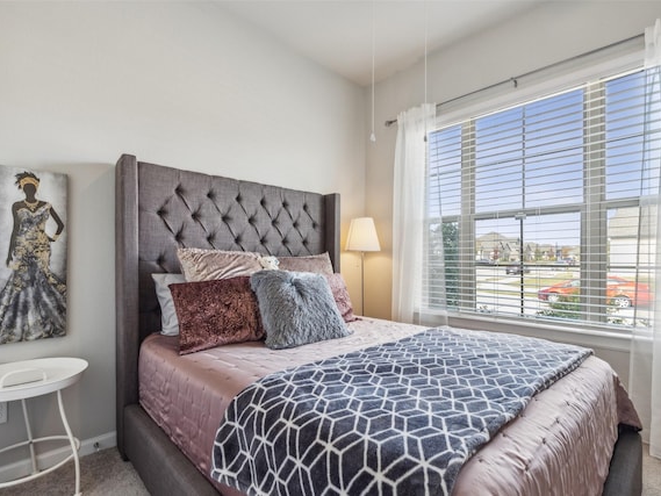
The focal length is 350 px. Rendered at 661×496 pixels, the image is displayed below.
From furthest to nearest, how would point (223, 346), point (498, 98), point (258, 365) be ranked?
point (498, 98), point (223, 346), point (258, 365)

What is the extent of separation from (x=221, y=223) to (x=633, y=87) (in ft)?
8.65

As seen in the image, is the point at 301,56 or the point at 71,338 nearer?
the point at 71,338

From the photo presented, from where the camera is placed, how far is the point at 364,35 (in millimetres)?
2717

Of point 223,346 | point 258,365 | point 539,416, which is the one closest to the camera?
point 539,416

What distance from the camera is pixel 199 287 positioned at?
172cm

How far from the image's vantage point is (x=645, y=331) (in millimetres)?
1940

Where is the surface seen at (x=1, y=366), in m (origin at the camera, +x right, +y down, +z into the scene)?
(-1.45, 0.52, 1.56)

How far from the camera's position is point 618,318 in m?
2.13

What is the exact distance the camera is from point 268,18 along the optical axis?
99.8 inches

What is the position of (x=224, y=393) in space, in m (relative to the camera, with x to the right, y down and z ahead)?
(-0.35, 0.48, 1.17)

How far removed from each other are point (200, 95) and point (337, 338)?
5.91ft

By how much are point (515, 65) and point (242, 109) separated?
1980 millimetres

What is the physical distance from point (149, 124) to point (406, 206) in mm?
1972

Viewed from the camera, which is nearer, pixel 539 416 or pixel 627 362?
pixel 539 416

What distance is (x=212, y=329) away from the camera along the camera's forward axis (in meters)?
1.65

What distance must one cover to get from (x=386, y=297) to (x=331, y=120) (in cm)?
171

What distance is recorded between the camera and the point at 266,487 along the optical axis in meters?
0.92

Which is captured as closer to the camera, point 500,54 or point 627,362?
point 627,362

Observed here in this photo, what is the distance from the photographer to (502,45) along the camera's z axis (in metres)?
2.58

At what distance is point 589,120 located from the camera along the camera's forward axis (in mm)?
2252

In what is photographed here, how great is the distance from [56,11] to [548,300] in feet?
11.0

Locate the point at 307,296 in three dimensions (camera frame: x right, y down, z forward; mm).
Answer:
(-119, 250, 1808)
